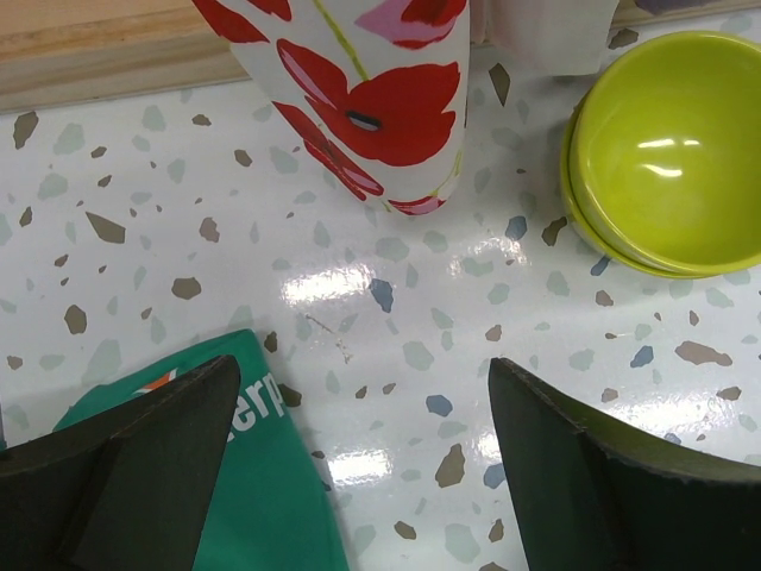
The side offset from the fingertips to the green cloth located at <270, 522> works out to 5.0 centimeters left.
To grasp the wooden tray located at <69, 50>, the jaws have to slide left.
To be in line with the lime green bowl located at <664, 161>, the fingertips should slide 15.5 centimeters right.
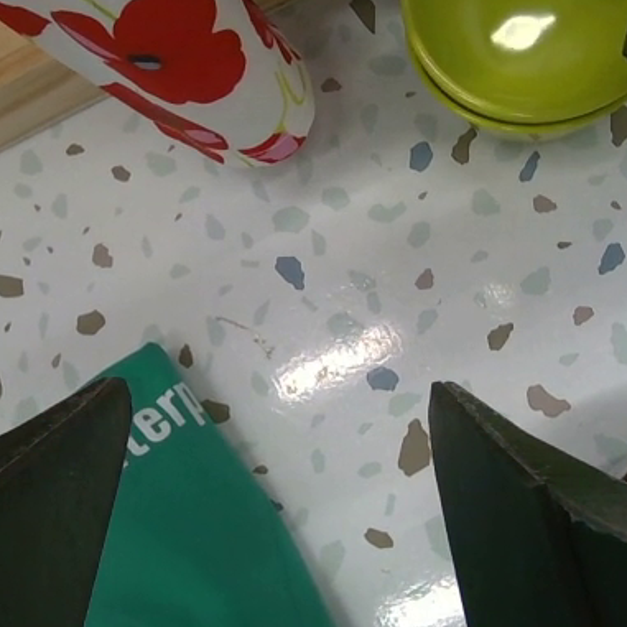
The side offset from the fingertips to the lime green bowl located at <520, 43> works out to 10.5 centimeters right.
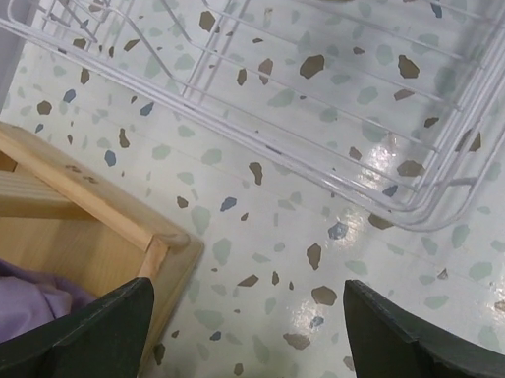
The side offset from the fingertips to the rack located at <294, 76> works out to 3.0 centimeters right.
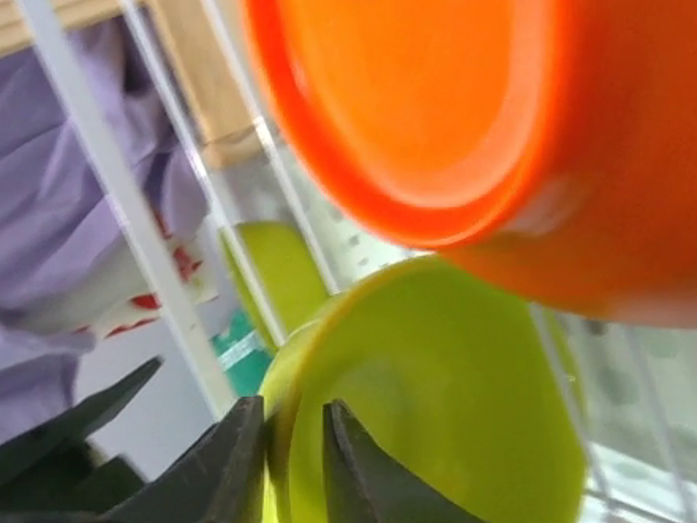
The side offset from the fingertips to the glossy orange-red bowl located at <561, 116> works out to 2.1 centimeters right.
